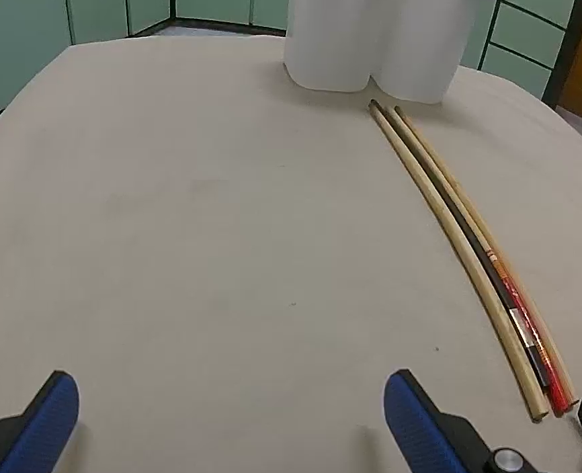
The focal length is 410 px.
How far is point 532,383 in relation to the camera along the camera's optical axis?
14.3 centimetres

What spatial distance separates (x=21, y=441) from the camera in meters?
0.068

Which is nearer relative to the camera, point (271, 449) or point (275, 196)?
point (271, 449)

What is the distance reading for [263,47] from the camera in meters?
0.374

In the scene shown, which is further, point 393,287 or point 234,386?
point 393,287

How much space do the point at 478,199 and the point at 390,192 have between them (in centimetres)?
6.1

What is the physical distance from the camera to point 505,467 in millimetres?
69

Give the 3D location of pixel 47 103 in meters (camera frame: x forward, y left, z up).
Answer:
(0.261, 0.179, 0.105)

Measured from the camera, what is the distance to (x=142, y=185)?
0.201 metres

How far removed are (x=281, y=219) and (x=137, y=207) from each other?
0.228ft

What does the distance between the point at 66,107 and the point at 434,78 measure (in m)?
0.287

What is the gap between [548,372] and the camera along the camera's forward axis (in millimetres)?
148

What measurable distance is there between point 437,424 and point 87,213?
17.2 centimetres

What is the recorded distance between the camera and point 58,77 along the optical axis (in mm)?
298

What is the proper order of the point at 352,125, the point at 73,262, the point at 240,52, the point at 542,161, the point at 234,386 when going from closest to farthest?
the point at 234,386 → the point at 73,262 → the point at 352,125 → the point at 542,161 → the point at 240,52

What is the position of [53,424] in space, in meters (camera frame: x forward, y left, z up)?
(0.085, 0.060, -0.049)

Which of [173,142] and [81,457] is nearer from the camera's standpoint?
[81,457]

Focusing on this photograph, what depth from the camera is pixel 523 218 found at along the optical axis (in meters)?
0.233

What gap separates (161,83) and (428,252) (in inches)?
9.03

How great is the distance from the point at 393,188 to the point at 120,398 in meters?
0.176

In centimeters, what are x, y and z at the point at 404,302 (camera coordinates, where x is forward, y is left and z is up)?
(17.0, -4.9, -2.7)

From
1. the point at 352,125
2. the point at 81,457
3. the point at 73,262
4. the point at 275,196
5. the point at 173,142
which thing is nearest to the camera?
the point at 81,457

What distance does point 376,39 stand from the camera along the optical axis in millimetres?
283
